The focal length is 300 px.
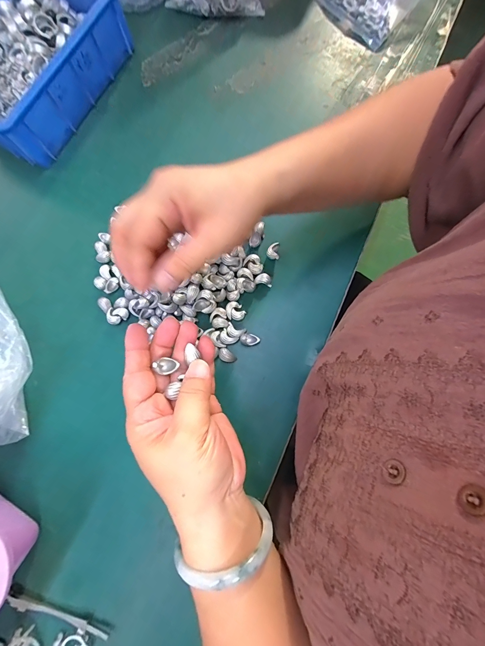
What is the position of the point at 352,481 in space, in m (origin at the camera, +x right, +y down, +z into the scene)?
(0.065, 0.094, 0.176)

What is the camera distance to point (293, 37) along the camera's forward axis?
0.401 m

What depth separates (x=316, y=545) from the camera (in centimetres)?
17.6

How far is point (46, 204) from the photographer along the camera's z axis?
1.211 ft

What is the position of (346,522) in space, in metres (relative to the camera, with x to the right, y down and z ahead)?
(0.058, 0.112, 0.165)

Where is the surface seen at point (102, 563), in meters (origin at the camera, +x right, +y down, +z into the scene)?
(-0.132, 0.227, 0.279)

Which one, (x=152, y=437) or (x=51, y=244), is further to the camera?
(x=51, y=244)

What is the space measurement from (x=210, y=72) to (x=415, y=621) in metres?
0.551

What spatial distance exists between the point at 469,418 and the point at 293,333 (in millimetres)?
185

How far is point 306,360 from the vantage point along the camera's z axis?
311mm

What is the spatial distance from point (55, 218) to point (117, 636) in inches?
17.16

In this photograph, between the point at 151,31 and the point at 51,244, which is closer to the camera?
the point at 51,244

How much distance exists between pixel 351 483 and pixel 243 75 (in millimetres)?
481

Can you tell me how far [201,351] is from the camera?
22.3cm

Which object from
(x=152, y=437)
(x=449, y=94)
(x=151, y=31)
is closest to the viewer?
(x=152, y=437)

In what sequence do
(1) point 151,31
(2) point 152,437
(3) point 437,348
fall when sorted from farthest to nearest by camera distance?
(1) point 151,31
(2) point 152,437
(3) point 437,348

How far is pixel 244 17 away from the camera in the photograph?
0.409 meters

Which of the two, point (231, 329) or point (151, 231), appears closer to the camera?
point (151, 231)

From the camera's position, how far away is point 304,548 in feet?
0.605

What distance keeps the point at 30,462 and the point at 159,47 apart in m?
0.552

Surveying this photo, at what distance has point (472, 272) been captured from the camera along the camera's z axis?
16.6 centimetres

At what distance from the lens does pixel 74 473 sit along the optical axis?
30.4cm

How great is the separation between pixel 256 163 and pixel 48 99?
31.0cm
